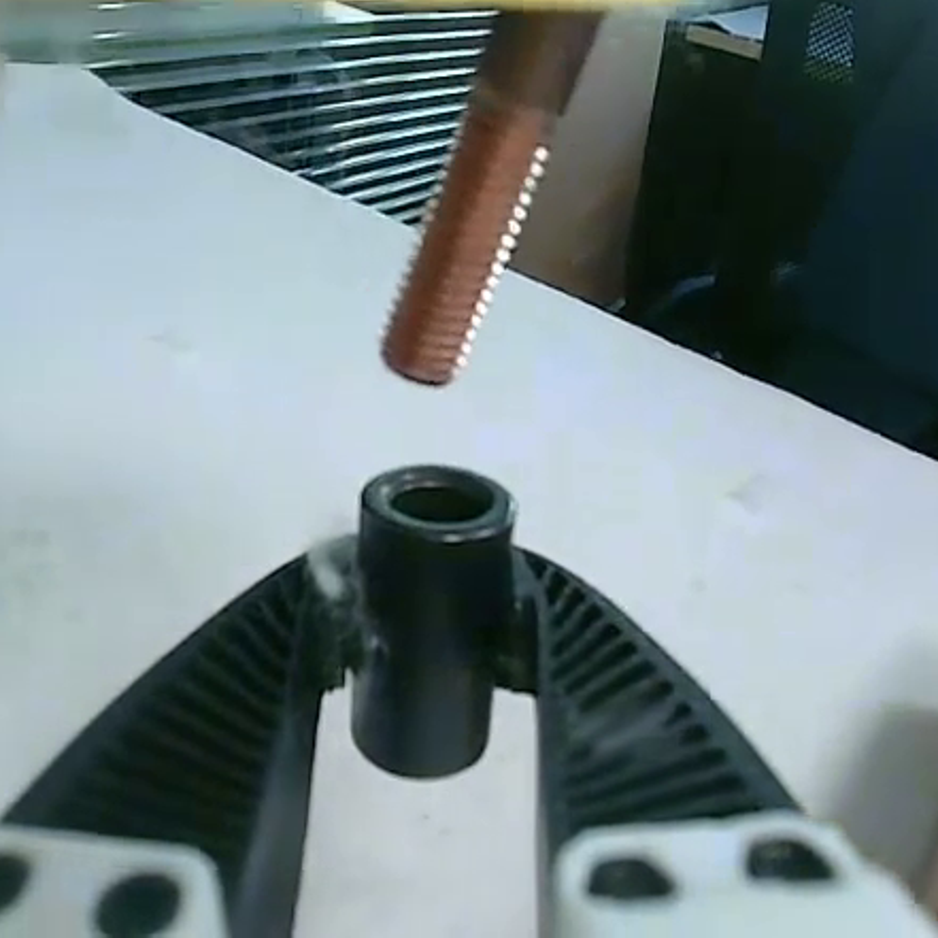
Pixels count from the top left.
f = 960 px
Q: To grasp the black sleeve, what opening width is needed? No need to be exact.
A: approx. 2 cm
Q: What depth would a depth sensor at the camera report for the black sleeve? No need to be exact.
A: approx. 12 cm
Q: What's the real length of the black sleeve, longest dimension? No need to be exact.
A: approx. 4 cm
